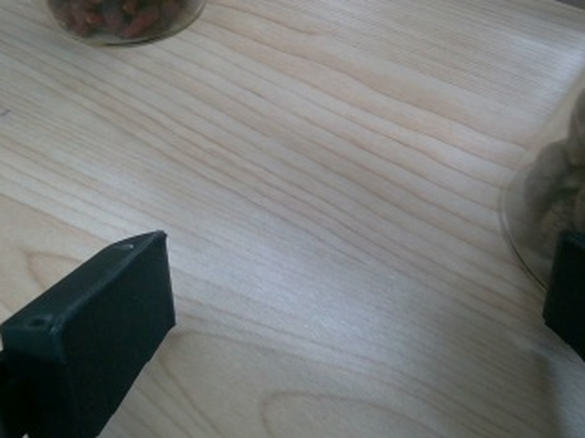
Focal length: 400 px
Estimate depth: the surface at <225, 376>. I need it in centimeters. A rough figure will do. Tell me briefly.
Its depth is about 10 centimeters.
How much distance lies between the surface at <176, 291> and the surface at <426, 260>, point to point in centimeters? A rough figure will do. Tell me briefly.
Roughly 7 centimeters.
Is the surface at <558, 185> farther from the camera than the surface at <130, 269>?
yes
